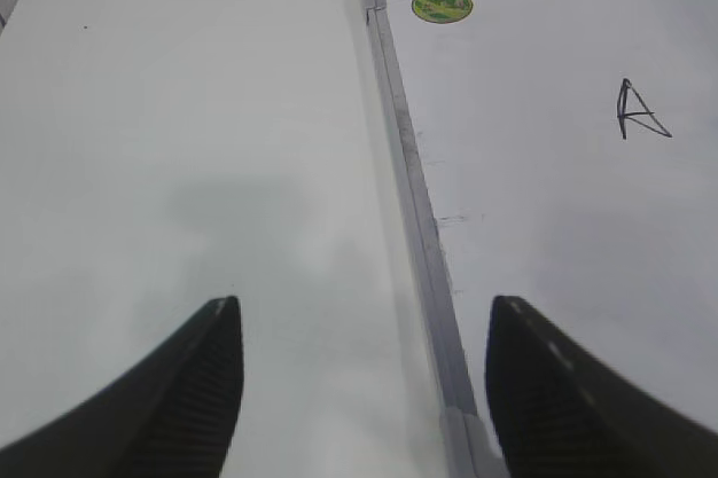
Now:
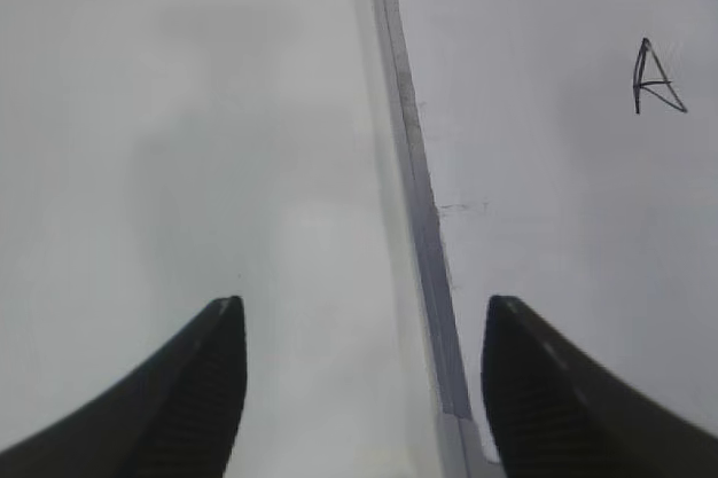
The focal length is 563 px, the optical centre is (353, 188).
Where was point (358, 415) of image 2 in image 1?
[358, 418]
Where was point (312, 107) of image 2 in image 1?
[317, 139]
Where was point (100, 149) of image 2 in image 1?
[116, 177]
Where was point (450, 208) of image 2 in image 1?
[448, 219]
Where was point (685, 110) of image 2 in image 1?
[669, 135]
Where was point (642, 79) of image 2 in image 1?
[626, 111]
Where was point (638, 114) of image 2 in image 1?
[623, 139]
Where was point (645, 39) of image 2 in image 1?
[625, 79]
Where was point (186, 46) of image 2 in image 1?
[203, 93]
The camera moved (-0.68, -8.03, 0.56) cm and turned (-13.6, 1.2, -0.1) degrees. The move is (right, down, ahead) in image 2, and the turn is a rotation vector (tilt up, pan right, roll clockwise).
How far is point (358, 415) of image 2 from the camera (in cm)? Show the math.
Match in image 1: (358, 418)
Lens distortion: small
Without the rotation = (358, 418) rotated by (13.6, -1.2, 0.1) degrees = (346, 273)
Shift in y = 273 - 415 = -142 px
Pixels from centre = 273 - 188 = 85 px
Depth = (focal length * move down - pixels from centre * move ahead) / shift = (563 * (-8.03) - 85 * 0.56) / (-142) = (-4520.89 - 47.6) / (-142) = -4568.49 / (-142) = 32.2 cm
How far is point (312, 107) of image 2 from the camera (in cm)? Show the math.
Match in image 1: (317, 139)
Lens distortion: small
Without the rotation = (317, 139) rotated by (13.6, -1.2, 0.1) degrees = (303, -1)
Shift in y = -1 - 107 = -108 px
Pixels from centre = -1 - 188 = -189 px
Depth = (focal length * move down - pixels from centre * move ahead) / shift = (563 * (-8.03) - (-189) * 0.56) / (-108) = (-4520.89 - (-105.84)) / (-108) = -4415.05 / (-108) = 40.9 cm
